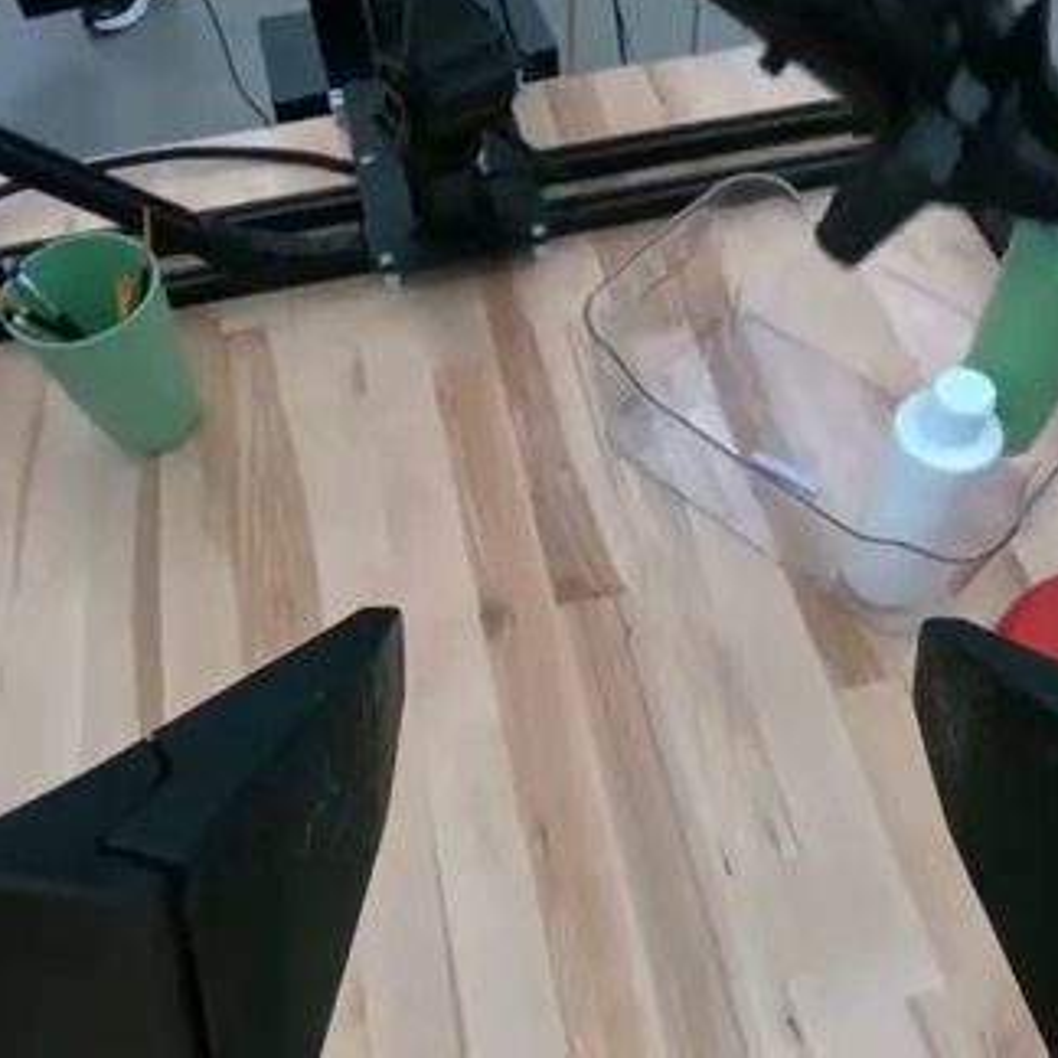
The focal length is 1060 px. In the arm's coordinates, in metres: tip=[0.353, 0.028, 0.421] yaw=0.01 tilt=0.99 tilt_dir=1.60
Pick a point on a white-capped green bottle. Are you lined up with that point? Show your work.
White-capped green bottle: pixel (1049, 295)
Going straight down, the gripper lands: below the picture
Gap right in the picture ≈ 0.187 m
Gap up in the picture ≈ 0.280 m
Picture right, in the arm's axes = (cos(yaw), sin(yaw)) = (cos(0.01), sin(0.01)) = (1.000, 0.010)
Picture up, in the arm's axes = (-sin(yaw), cos(yaw)) = (-0.010, 1.000)
Move = gap right × picture right + gap up × picture up = 0.187 × (1.000, 0.010) + 0.280 × (-0.010, 1.000) = (0.184, 0.282) m
New position = tip + move = (0.353, 0.028) + (0.184, 0.282) = (0.537, 0.310) m
Length of the move = √(0.184² + 0.282²) = 0.337 m
Lined up (within 0.02 m)? 0.337 ≥ 0.02, so no
